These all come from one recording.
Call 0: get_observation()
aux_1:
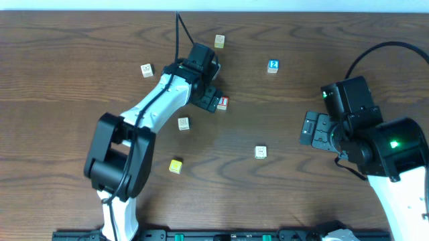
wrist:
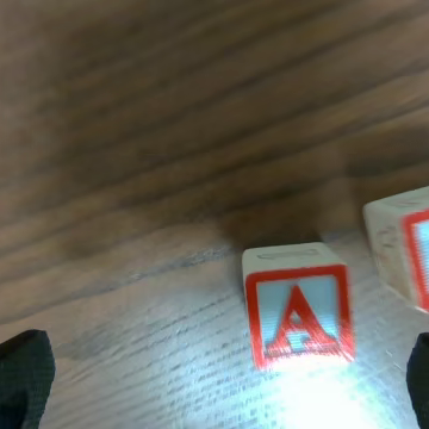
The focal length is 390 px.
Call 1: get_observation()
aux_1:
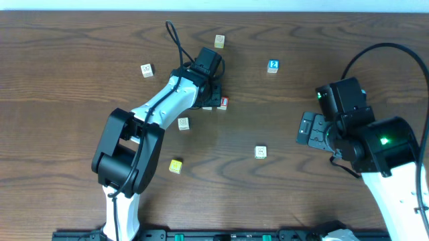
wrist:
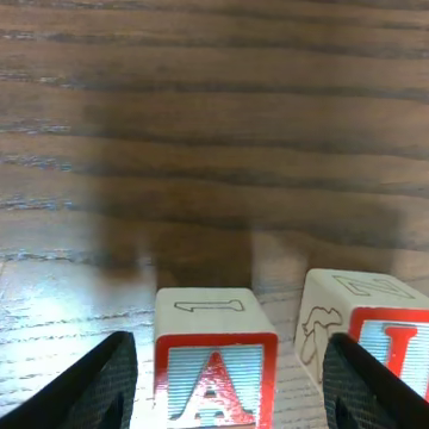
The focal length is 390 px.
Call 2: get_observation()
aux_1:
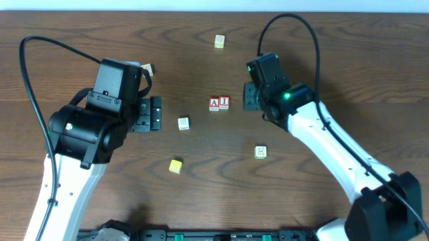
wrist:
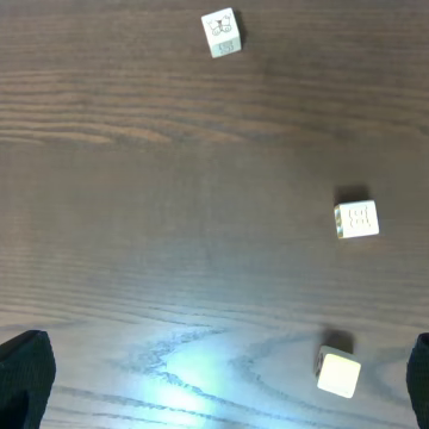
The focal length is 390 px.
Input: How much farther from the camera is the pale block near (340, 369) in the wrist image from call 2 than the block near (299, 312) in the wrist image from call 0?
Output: 8.5 inches
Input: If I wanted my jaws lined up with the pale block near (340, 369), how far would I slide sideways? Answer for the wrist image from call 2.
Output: 3.8 inches to the right
